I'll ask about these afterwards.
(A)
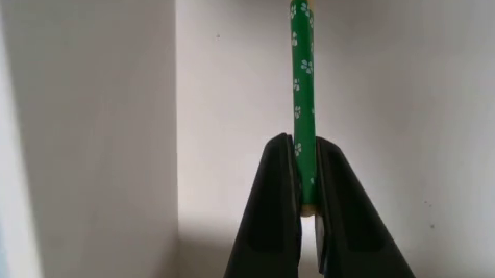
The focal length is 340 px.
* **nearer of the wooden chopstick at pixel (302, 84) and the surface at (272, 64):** wooden chopstick at pixel (302, 84)
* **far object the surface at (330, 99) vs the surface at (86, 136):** surface at (330, 99)
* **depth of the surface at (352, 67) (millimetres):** 223
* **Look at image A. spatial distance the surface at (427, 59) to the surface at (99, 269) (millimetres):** 233
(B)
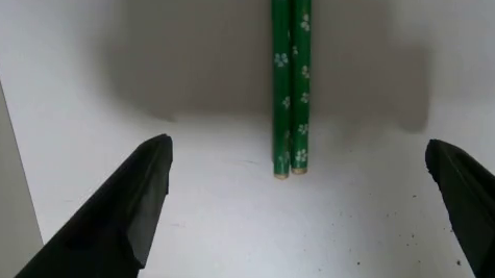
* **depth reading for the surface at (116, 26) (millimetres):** 129
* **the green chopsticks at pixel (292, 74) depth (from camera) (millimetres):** 128
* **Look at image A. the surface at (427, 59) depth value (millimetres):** 209
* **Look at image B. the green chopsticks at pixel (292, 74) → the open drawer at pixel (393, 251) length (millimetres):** 101
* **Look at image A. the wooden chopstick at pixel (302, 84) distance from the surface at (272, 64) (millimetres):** 124
